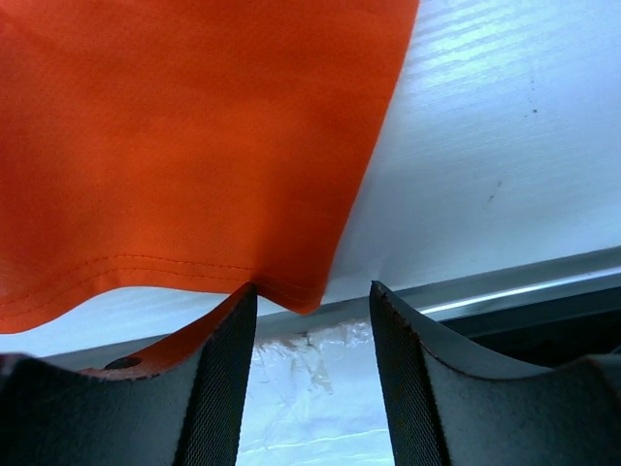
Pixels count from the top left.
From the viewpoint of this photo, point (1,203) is 4.6 inches away.
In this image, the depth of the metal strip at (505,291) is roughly 6.1 inches.
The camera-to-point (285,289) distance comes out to 6.0 inches.
